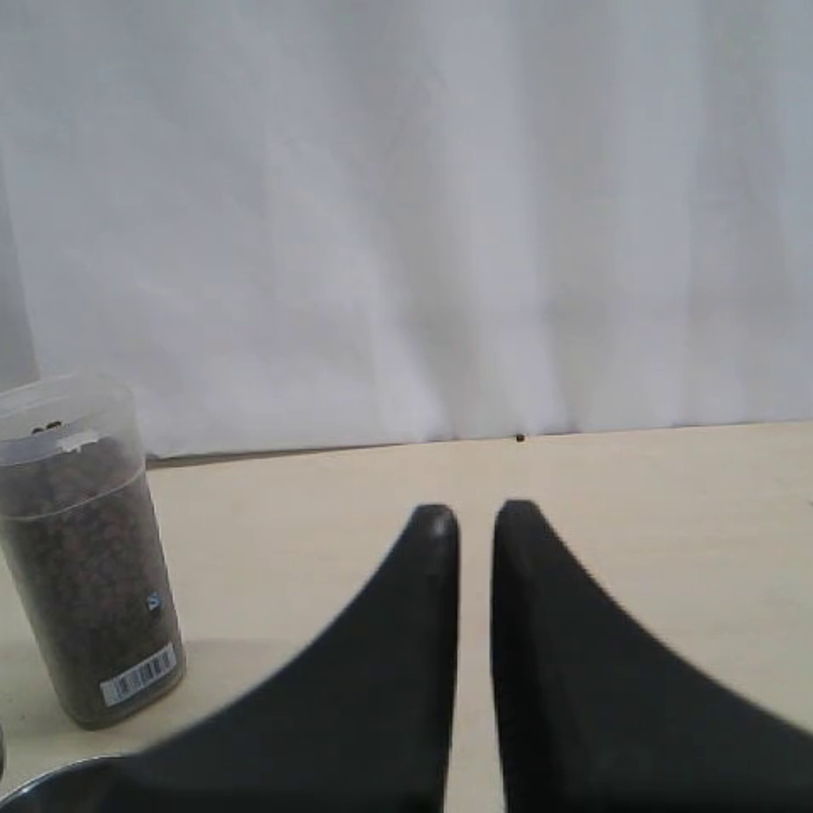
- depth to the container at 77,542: 15.8 inches
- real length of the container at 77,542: 7.1 inches
